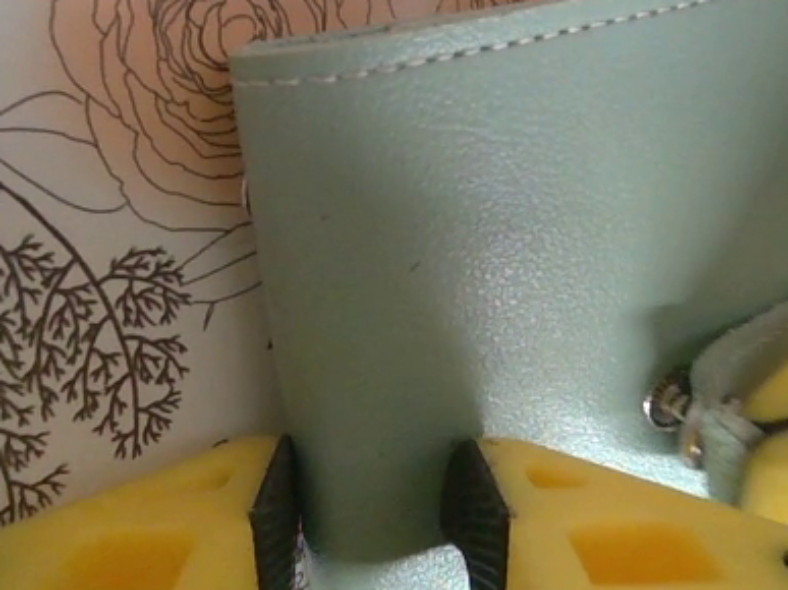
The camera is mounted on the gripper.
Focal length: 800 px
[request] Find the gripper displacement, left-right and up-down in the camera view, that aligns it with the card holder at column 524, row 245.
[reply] Right 15 millimetres, up 29 millimetres.
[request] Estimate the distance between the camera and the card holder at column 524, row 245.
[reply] 85 millimetres.
